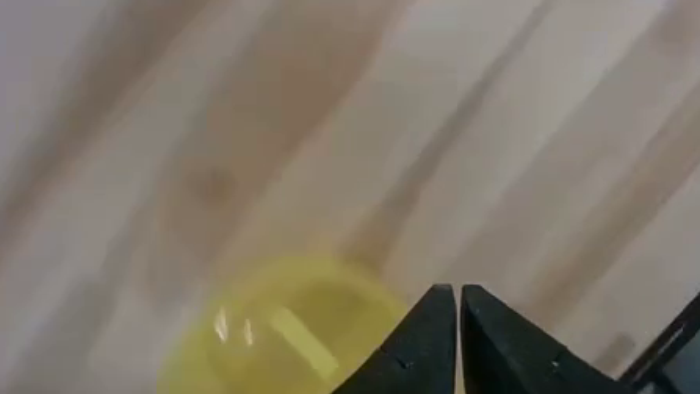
the spot at 697,349 distance from lens:
28 cm
the spot at 697,349 / the spot at 429,22 distance:
25 cm
dist the spot at 69,208 to the spot at 611,246:
26 cm
camera depth of the spot at 5,338:
24 cm
nearer the camera, the spot at 506,368 or the spot at 429,22:
the spot at 506,368
the spot at 180,307 z distance from camera:
24 cm
